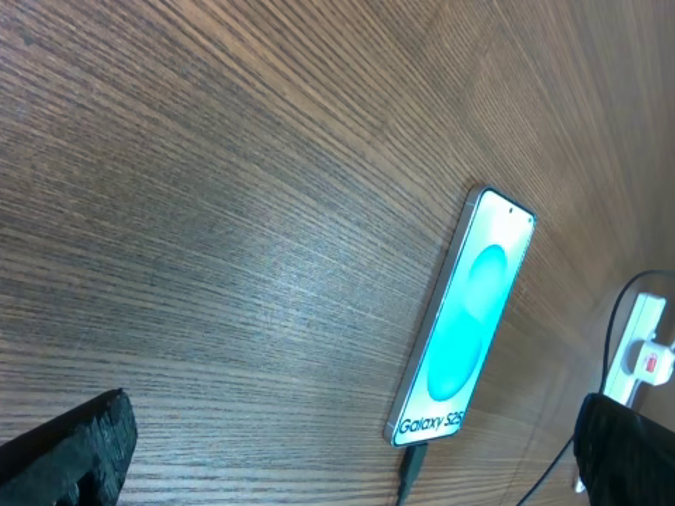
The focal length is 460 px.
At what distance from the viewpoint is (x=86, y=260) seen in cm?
12.1

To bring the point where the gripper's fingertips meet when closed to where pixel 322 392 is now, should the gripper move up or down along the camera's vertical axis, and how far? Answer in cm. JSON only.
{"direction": "down", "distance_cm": 2.7}

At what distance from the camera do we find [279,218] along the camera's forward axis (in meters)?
0.158

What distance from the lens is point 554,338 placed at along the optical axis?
1.266 ft

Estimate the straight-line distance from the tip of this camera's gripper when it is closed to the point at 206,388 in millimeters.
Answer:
80

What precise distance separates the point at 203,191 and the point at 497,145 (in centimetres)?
16.4

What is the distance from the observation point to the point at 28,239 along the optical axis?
0.112 m

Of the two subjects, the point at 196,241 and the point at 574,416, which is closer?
the point at 196,241

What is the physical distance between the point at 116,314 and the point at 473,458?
298 millimetres

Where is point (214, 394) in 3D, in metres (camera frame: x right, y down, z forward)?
(-0.043, 0.049, 0.161)

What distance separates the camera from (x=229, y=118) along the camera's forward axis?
13.6 centimetres

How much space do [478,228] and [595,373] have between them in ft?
1.309

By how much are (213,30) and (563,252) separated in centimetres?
30.7

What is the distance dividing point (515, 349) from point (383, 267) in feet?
0.599

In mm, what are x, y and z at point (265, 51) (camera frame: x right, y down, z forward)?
(-21, -60, 138)

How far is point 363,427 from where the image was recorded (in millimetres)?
228

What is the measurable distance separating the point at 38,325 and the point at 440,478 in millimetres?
275

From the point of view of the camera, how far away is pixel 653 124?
0.403 m

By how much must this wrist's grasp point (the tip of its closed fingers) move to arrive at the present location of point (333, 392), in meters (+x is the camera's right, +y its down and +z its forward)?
(-0.006, 0.028, 0.109)

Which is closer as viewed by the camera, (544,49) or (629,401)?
(544,49)

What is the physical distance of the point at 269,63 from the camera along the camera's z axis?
139 millimetres

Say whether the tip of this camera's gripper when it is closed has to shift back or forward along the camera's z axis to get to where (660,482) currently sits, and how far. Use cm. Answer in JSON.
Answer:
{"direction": "back", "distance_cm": 2.7}

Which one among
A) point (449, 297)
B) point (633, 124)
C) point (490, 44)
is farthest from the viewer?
point (633, 124)

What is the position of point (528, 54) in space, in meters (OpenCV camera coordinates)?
(0.100, -0.104, 0.232)

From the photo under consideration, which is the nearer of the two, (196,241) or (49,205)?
(49,205)

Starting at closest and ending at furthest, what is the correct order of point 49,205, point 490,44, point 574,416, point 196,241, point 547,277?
point 49,205 → point 196,241 → point 490,44 → point 547,277 → point 574,416

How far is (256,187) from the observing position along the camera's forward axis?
0.488ft
